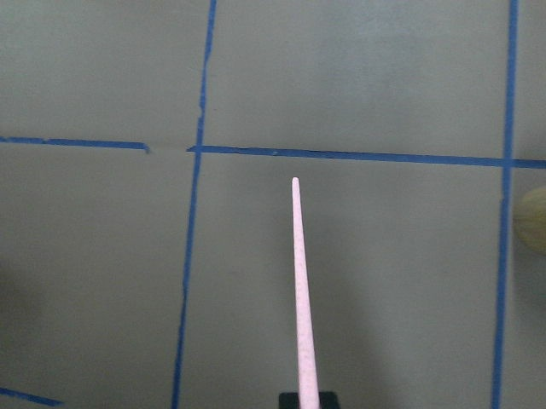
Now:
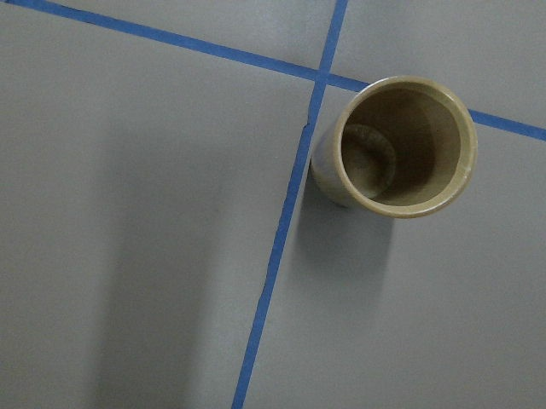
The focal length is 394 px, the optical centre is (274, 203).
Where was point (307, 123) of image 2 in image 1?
[503, 198]
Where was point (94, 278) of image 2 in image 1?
[363, 331]
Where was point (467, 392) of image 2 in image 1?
out of view
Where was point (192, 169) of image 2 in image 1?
[421, 245]
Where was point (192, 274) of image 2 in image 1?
[435, 321]
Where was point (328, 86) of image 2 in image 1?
[513, 168]
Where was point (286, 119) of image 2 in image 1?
[485, 197]
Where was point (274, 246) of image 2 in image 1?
[496, 293]
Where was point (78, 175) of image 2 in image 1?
[341, 260]
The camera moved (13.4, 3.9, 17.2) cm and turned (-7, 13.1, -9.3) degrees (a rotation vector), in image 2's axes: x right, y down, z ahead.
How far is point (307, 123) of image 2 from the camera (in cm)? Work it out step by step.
Same point in image 1: (503, 198)
Lens distortion: small
With the camera's turn undone = (503, 198) rotated by (7, -13.1, 9.3) degrees = (398, 179)
Parallax in x = 398 - 307 = 91 px
Pixels from centre = 398 - 274 = 124 px
Depth = (focal length * move right - pixels from centre * move ahead) / parallax = (394 * 13.4 - 124 * 17.2) / 91 = (5279.6 - 2132.8) / 91 = 3146.8 / 91 = 34.6 cm
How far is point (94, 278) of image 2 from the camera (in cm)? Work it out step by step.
Same point in image 1: (363, 331)
Lens distortion: small
With the camera's turn undone = (363, 331) rotated by (7, -13.1, 9.3) degrees = (254, 283)
Parallax in x = 254 - 94 = 160 px
Pixels from centre = 254 - 274 = -20 px
Depth = (focal length * move right - pixels from centre * move ahead) / parallax = (394 * 13.4 - (-20) * 17.2) / 160 = (5279.6 - (-344)) / 160 = 5623.6 / 160 = 35.1 cm
